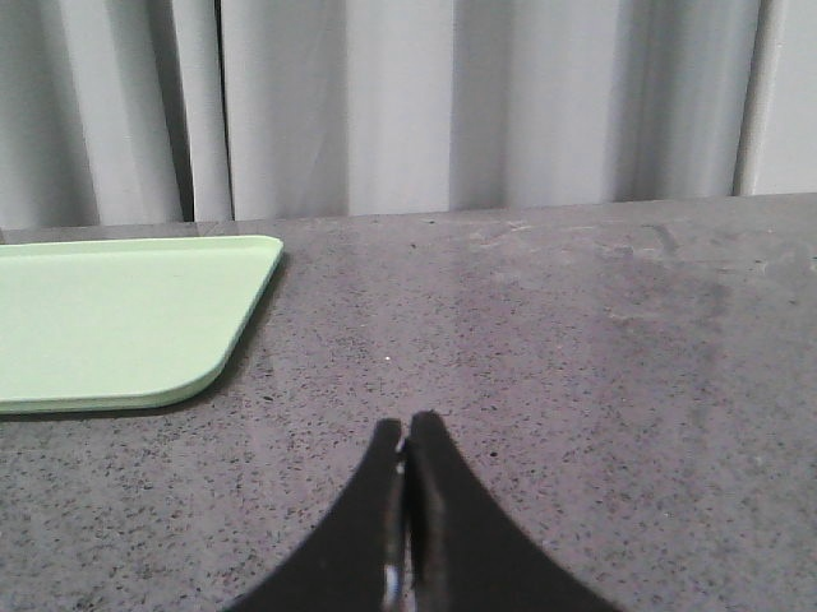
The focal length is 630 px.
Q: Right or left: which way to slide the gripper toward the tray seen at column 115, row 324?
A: Left.
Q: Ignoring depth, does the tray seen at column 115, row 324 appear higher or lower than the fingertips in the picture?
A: Higher.
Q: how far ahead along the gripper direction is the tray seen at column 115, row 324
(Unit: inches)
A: 11.4 in.
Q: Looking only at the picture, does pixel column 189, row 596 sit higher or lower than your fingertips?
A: Lower.
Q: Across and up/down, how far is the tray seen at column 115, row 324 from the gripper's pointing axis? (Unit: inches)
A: 7.8 in to the left, 3.9 in down.
